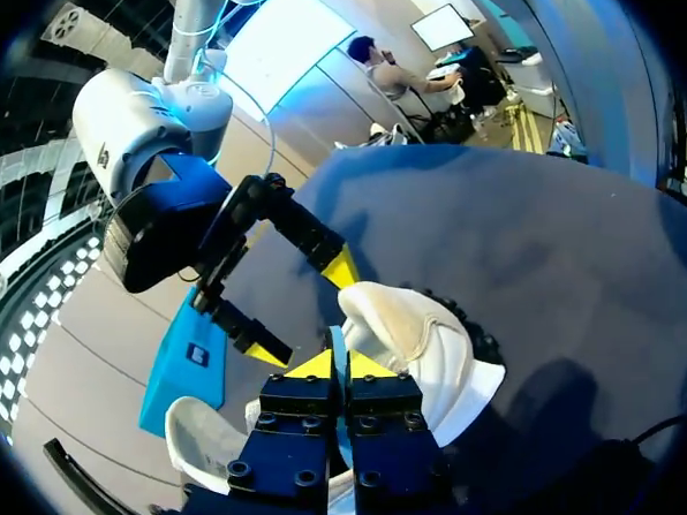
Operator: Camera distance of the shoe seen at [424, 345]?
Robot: Approximately 10.0 cm.
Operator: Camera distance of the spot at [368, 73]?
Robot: Approximately 140.6 cm.
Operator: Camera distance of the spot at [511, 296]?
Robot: Approximately 16.3 cm.
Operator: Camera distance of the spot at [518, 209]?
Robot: Approximately 19.8 cm.
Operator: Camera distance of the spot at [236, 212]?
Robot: Approximately 14.0 cm.
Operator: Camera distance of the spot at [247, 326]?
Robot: Approximately 18.5 cm.
